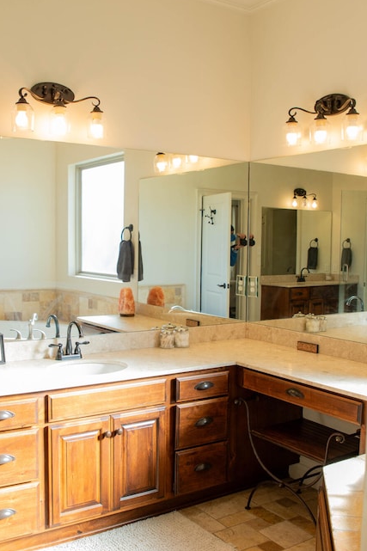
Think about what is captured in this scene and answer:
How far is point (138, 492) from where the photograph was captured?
9.65ft

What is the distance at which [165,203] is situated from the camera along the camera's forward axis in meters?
3.66

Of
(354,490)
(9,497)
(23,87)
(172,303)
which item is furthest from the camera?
(172,303)

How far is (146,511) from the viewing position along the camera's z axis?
301 cm

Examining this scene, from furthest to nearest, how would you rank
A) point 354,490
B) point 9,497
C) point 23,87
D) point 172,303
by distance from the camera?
point 172,303
point 23,87
point 9,497
point 354,490

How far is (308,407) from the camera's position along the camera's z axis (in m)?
2.84

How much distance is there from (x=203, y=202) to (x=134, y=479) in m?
1.82

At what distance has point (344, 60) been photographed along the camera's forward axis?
332cm

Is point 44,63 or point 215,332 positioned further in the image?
point 215,332

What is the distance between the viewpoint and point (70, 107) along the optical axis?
3216mm

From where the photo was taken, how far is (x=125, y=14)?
11.1 feet

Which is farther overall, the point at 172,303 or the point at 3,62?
the point at 172,303

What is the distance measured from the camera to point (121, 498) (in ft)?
9.46

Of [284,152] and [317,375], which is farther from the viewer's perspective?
[284,152]

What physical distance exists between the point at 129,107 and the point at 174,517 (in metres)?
2.37

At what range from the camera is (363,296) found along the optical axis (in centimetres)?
322

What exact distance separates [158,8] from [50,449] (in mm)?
2681

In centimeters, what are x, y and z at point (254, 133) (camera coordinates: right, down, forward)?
(49, -99, 397)

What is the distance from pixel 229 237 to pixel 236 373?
1021 millimetres

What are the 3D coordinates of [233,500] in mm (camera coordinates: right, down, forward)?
(280, 1275, 3260)

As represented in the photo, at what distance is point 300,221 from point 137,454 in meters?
1.71

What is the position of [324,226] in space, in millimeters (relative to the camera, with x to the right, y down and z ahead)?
(835, -293, 3428)

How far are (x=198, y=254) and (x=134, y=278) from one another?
0.52 meters
